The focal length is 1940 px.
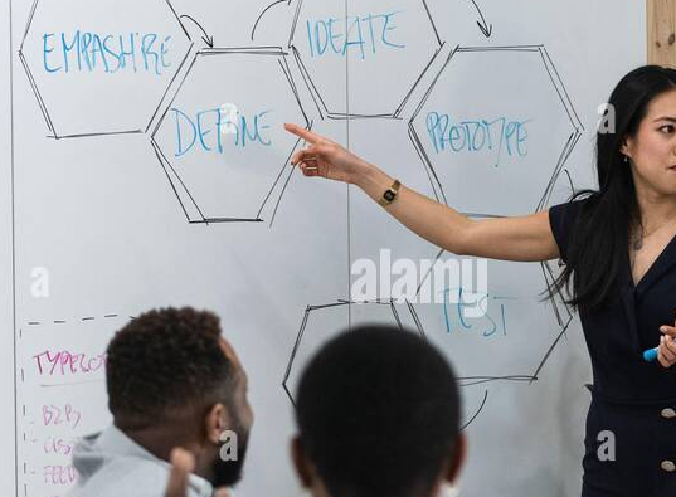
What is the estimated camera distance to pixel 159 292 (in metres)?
4.24

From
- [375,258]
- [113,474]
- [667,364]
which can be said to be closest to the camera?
[113,474]

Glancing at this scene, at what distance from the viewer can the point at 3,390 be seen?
408 centimetres

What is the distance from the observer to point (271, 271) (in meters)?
4.36

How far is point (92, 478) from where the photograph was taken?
8.92ft

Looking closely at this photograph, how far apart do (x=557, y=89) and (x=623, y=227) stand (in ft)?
2.18

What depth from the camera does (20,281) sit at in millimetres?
4099

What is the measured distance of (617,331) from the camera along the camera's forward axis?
4077 mm

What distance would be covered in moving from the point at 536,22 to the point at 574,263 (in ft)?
2.46

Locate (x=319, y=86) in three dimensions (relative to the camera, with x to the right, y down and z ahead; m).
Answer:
(-0.04, -0.37, 4.42)

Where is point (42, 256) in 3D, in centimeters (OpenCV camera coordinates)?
(-62, 2, 412)

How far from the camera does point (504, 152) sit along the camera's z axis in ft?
15.2

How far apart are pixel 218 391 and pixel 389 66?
1834 millimetres

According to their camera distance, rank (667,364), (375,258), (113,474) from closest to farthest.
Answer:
(113,474) → (667,364) → (375,258)

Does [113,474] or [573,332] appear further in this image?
[573,332]

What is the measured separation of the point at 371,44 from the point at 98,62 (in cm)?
66

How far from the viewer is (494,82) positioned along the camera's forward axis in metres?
4.62

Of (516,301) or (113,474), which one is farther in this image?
(516,301)

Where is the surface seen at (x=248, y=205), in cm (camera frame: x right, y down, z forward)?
(-20, -9, 433)

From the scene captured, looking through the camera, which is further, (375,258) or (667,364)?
(375,258)

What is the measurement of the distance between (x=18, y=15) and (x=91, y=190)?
0.39 metres

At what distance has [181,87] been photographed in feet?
14.0

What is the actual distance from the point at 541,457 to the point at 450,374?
8.96ft
